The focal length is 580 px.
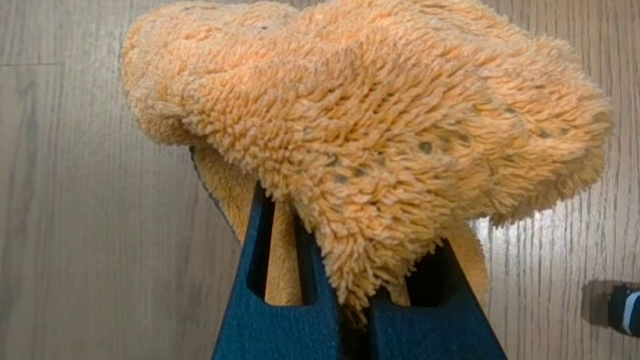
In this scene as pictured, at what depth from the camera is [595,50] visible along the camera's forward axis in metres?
0.493

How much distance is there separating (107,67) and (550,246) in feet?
1.407

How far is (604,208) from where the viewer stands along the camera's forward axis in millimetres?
482

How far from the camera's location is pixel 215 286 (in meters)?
0.506

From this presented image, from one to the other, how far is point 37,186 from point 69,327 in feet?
0.447

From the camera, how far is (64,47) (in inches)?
21.07

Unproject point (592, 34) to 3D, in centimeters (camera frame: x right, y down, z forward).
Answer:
(23.0, -12.5, 49.4)

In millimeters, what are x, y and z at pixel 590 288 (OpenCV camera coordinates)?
(217, 87, 480)

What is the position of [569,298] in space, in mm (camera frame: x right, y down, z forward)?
(200, 96, 481)

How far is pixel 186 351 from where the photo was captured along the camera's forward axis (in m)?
0.505

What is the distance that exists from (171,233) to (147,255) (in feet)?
0.098

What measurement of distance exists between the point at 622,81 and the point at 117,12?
461 mm

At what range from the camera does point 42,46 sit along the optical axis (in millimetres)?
537

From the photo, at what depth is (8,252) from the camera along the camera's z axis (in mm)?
527

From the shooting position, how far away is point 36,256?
1.719 feet

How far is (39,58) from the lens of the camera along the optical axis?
0.537m

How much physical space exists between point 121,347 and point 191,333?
0.219 ft
